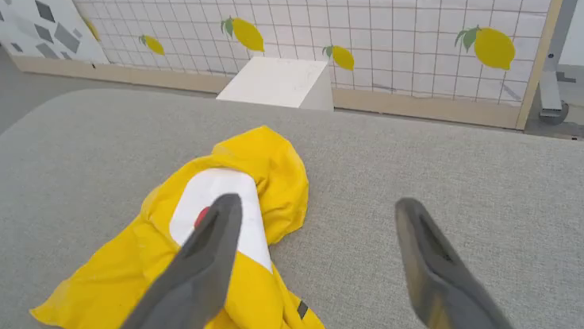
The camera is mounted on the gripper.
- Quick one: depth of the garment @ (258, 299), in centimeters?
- 25.1 cm
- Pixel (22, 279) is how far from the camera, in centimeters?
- 35.3 cm
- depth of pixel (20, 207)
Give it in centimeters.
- 42.6 cm
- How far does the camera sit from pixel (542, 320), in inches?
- 9.8 in
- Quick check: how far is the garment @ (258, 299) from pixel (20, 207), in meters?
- 0.325 m
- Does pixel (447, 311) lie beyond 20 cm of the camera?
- no
